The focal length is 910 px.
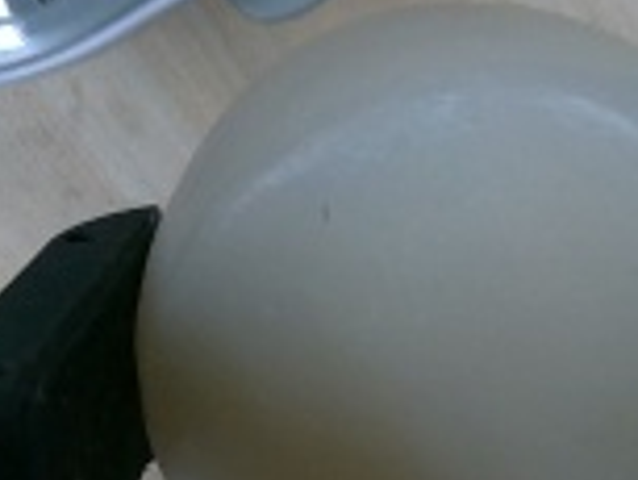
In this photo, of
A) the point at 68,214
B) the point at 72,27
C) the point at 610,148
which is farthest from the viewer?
the point at 68,214

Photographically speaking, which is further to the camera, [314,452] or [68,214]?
[68,214]

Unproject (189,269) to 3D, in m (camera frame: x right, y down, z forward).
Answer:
(-0.011, 0.002, 0.079)

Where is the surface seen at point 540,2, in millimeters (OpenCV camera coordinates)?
(43, -46, 173)

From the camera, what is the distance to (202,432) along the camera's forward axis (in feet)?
0.274

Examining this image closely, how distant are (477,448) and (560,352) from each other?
0.012 meters

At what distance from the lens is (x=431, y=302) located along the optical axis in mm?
75

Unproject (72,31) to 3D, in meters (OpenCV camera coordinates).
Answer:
(-0.035, -0.030, 0.133)

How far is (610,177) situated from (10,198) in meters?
0.144

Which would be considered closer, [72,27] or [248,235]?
[248,235]

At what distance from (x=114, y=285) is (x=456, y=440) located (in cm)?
3.3

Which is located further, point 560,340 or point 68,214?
point 68,214

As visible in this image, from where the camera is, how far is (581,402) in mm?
77

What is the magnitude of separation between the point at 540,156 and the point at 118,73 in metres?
0.124

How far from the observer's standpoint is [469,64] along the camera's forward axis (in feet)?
0.235

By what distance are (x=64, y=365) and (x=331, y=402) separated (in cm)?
2.3

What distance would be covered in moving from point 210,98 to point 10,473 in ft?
0.396

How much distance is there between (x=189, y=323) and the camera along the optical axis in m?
0.080

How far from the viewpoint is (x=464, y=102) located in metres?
0.071

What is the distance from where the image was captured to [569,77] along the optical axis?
7.1 cm

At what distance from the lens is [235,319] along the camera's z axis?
7.9cm

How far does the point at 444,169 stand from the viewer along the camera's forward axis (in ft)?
0.235

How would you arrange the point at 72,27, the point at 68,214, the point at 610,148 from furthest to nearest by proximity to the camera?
1. the point at 68,214
2. the point at 72,27
3. the point at 610,148
